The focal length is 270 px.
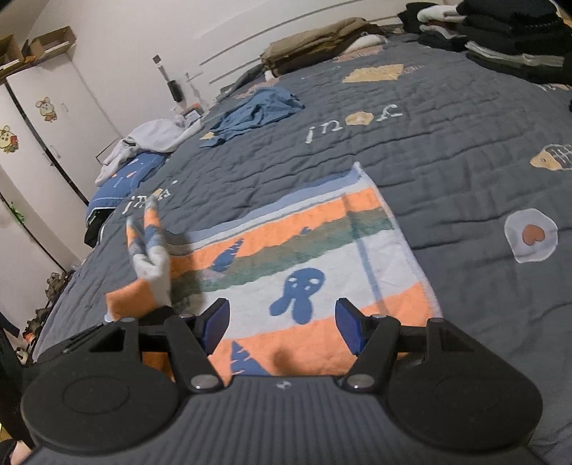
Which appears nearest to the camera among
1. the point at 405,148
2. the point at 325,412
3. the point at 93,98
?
the point at 325,412

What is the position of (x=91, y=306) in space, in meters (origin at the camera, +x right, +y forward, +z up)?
(-0.368, 0.402, -0.124)

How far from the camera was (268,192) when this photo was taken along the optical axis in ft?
1.303

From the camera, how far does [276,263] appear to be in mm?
253

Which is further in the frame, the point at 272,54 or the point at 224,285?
the point at 272,54

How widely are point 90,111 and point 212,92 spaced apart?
117.3 cm

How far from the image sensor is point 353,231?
0.764 ft

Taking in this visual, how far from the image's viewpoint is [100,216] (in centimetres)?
93.2

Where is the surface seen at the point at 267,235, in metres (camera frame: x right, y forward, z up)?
(-0.017, 0.291, 0.006)

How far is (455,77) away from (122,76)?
2.287m

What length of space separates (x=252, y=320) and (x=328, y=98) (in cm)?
62.0

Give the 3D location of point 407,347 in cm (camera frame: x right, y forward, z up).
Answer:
(4.4, 8.2, -3.7)

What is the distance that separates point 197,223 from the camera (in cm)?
42.3

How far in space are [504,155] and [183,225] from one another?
505mm

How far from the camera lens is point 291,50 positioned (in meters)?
1.109

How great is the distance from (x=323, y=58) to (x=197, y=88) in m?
1.026

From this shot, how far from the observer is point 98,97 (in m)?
1.701

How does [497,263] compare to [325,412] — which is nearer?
[325,412]

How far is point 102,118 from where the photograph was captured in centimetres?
178.7

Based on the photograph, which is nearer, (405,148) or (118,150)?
(405,148)

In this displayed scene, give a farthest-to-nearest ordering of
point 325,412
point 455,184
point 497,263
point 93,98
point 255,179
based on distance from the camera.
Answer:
point 93,98, point 255,179, point 455,184, point 497,263, point 325,412

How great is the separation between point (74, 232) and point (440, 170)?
2134 millimetres

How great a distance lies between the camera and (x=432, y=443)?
33 mm
